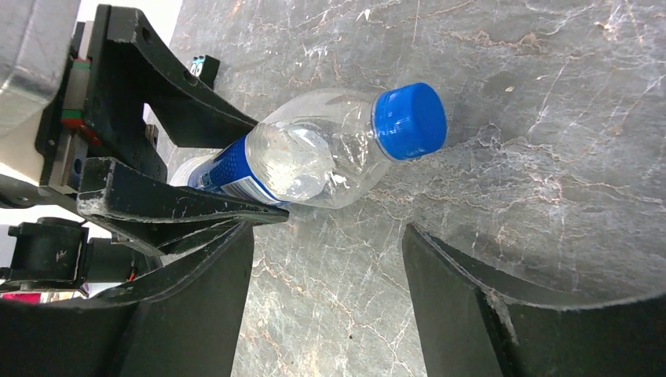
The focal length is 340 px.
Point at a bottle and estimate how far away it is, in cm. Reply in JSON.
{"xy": [317, 153], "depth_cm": 15.2}
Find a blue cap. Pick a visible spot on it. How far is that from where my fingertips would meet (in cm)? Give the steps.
Where the fingertips would meet: pixel (327, 227), depth ≈ 15.0 cm
Blue cap: pixel (410, 118), depth ≈ 12.4 cm
Ahead = object depth - fingertip depth = 12.4 - 15.0 = -2.6 cm
Right of the fingertips ≈ 3.0 cm
Down from the fingertips ≈ -4.3 cm
Straight-line distance = √(ahead² + right² + down²) = √((-2.6)² + 3.0² + (-4.3)²) = 5.9 cm
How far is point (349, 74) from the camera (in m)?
0.234
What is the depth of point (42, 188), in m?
0.131
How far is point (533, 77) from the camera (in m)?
0.145
